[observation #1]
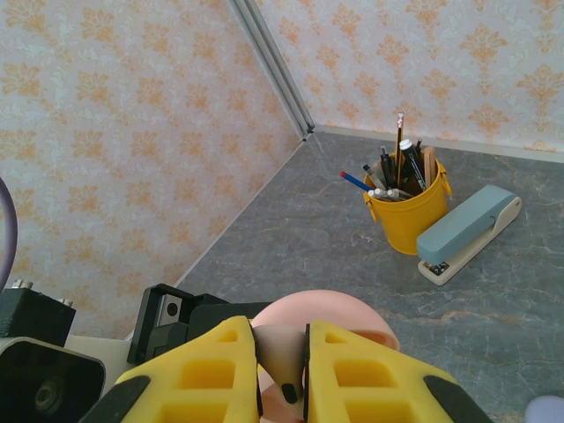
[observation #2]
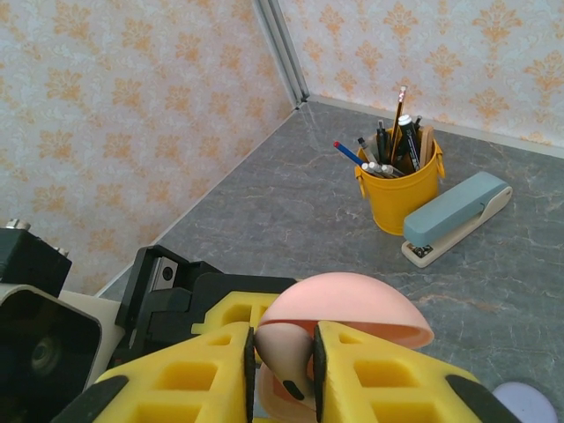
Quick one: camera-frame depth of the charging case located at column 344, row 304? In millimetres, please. around 91 mm
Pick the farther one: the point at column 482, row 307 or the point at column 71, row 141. the point at column 71, row 141
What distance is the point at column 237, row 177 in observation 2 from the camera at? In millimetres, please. around 693 mm
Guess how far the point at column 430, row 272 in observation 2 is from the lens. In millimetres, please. around 428 mm
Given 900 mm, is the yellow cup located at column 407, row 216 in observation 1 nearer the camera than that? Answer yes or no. yes
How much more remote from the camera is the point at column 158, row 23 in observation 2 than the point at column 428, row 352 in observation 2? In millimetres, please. around 217 mm
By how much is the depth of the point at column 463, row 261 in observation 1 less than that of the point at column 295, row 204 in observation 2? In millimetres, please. 151 mm
